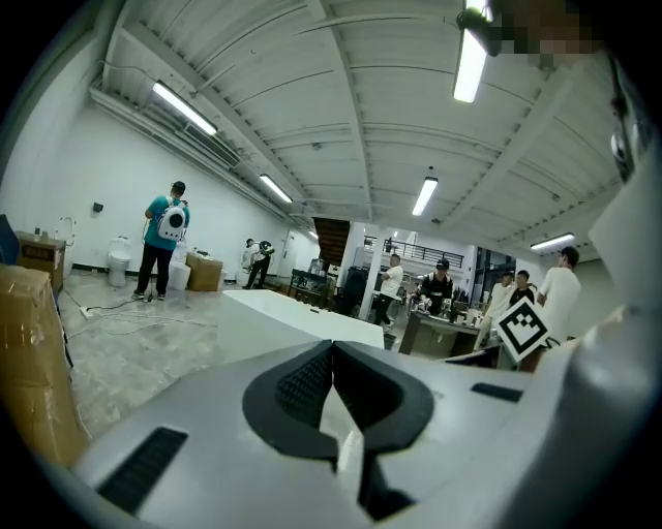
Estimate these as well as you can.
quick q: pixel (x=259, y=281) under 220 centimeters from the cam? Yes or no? no
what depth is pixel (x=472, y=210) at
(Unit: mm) 2495 millimeters
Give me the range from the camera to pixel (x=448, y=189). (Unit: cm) 227.8 centimeters
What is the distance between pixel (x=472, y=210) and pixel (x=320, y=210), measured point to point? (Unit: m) 4.064 meters
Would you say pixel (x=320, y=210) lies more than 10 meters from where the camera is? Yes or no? no
